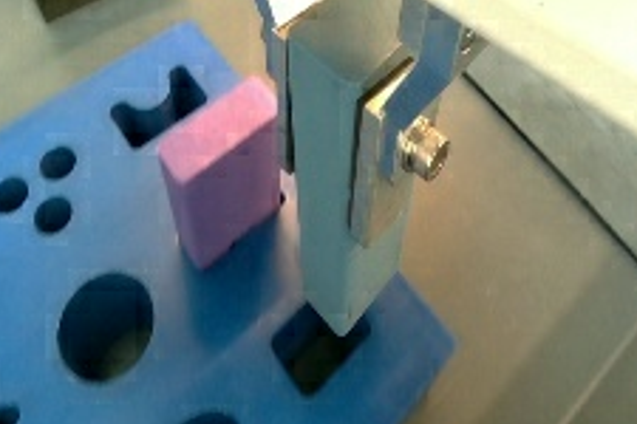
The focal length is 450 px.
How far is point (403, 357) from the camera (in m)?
0.21
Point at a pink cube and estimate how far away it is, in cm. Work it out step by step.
Pixel: (219, 168)
Edges: (191, 120), (262, 219)
Size in the image = sqrt((262 - 191)^2 + (219 - 120)^2) = 122 px
Actual size ≈ 5.4 cm
Depth = focal length * actual size / size in the image = 450 * 5.4 / 122 = 19.9 cm
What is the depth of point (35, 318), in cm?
20.2
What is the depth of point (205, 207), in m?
0.19
